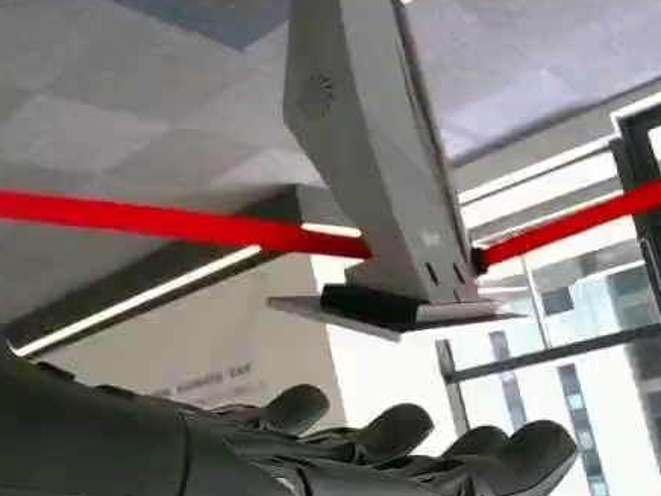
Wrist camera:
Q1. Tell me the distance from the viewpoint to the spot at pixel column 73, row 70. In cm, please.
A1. The spot at pixel column 73, row 70 sits about 215.6 cm away.

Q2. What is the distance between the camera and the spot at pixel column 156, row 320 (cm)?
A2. Close to 452.9 cm.

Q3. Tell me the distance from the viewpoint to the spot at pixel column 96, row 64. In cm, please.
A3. The camera is 213.9 cm from the spot at pixel column 96, row 64.

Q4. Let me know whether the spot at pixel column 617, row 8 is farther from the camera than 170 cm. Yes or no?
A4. Yes.

